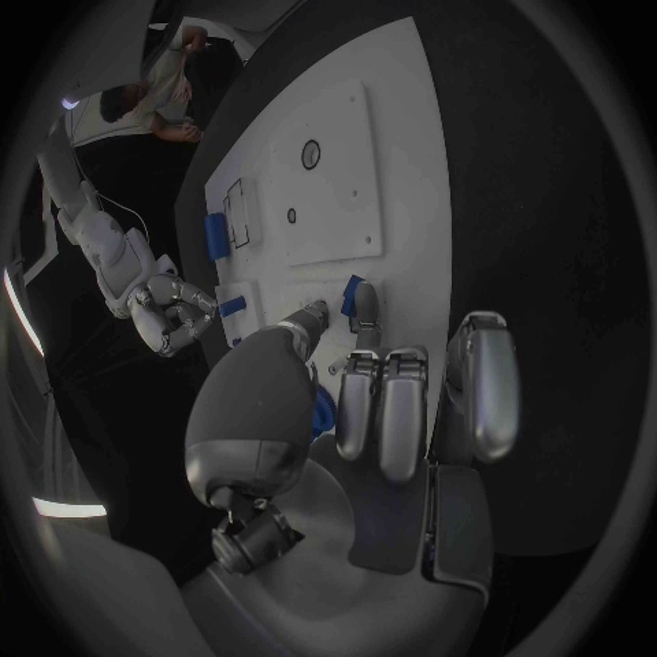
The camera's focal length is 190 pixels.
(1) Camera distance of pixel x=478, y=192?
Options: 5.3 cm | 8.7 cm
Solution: 8.7 cm
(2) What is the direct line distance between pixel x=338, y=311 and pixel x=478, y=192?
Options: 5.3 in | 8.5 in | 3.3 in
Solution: 5.3 in
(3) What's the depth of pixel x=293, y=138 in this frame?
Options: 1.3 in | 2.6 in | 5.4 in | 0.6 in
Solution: 5.4 in
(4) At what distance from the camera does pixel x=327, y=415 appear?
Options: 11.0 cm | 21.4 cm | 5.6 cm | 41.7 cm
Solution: 21.4 cm
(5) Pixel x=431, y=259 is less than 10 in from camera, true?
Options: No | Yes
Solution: Yes
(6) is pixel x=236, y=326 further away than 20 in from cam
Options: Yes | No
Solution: No
